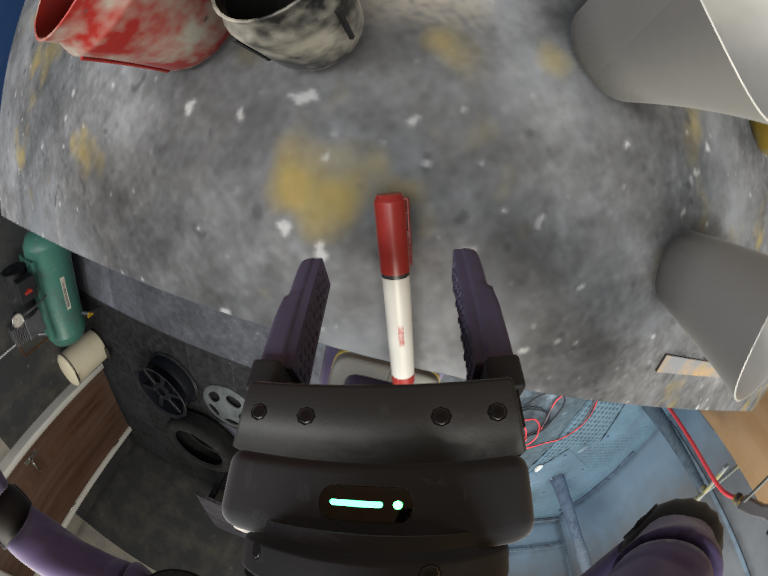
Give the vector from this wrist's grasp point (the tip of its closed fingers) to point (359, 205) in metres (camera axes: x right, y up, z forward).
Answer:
(-0.017, 0.041, 0.046)

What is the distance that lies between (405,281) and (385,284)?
1.2cm

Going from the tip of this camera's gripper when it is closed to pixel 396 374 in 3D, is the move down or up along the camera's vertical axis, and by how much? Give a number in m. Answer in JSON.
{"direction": "down", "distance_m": 0.071}

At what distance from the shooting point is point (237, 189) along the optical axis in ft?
0.57

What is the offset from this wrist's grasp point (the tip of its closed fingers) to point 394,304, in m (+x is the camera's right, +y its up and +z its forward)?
(0.004, -0.019, 0.053)

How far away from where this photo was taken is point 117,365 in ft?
5.01

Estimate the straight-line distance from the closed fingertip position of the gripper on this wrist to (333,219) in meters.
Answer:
0.07

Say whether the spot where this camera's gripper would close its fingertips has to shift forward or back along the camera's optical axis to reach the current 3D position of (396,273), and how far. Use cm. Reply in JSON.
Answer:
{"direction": "forward", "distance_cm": 4.3}

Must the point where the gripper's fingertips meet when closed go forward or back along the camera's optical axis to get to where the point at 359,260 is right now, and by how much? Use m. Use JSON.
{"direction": "forward", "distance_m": 0.060}

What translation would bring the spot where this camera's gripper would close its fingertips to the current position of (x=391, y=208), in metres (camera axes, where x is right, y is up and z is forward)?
(0.002, 0.034, 0.027)

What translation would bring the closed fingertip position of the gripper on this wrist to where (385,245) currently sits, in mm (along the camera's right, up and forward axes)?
(-1, 15, 37)

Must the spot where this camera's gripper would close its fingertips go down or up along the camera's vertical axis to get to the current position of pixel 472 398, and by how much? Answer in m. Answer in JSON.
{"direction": "down", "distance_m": 0.034}

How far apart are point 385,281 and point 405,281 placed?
12 mm

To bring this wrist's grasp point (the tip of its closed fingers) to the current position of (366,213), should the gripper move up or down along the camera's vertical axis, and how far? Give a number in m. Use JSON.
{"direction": "up", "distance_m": 0.036}

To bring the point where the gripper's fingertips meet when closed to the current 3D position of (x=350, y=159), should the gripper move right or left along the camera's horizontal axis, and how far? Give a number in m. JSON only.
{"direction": "left", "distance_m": 0.022}

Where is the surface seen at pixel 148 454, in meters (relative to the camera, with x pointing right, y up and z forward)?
(-2.419, -1.710, 2.071)

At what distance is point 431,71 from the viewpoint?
13.8 centimetres

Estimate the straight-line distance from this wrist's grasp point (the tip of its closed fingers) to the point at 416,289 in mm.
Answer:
70

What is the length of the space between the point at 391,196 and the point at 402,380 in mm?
127

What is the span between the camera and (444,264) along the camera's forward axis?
187 mm
